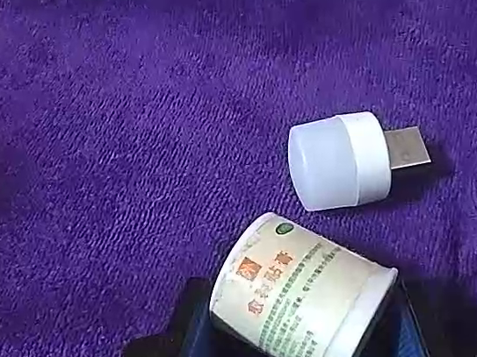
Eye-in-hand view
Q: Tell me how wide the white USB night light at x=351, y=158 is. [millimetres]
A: About 23 millimetres.
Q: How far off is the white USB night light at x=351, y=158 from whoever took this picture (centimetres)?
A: About 12.6 centimetres.
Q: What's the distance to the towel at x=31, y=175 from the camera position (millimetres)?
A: About 147 millimetres.
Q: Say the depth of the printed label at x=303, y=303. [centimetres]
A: About 10.0 centimetres.
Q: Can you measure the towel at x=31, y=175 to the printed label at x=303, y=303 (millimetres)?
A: About 96 millimetres.
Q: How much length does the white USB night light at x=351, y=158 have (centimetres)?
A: About 3.6 centimetres.
